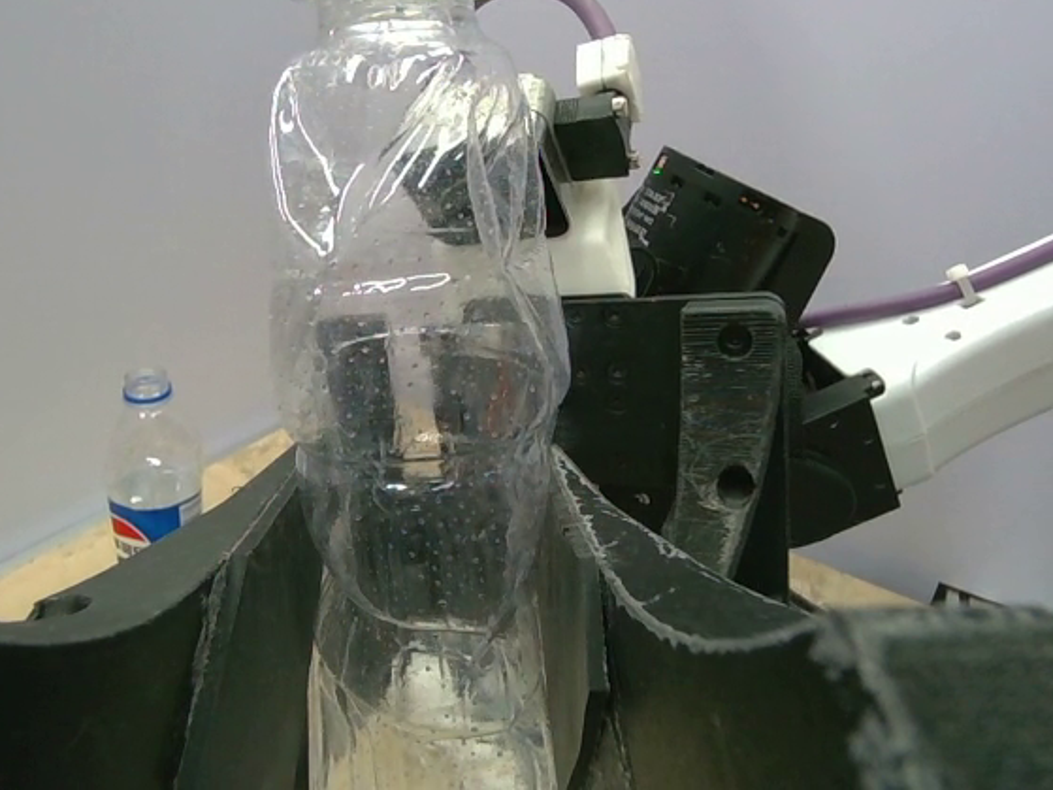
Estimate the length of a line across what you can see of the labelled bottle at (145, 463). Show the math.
Physical size ≈ 5.9 cm
Endpoints: (108, 463), (200, 463)
Size in pixels = 200 − 108 = 92 px
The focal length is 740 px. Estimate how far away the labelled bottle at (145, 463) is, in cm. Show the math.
Distance = focal length × physical size / size in pixels = 740 × 5.9 / 92 = 47.5 cm
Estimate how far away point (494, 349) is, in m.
0.107
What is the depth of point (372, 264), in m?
0.103
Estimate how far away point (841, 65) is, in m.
0.627
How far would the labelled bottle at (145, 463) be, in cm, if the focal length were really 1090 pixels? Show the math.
Distance = focal length × physical size / size in pixels = 1090 × 5.9 / 92 = 69.9 cm
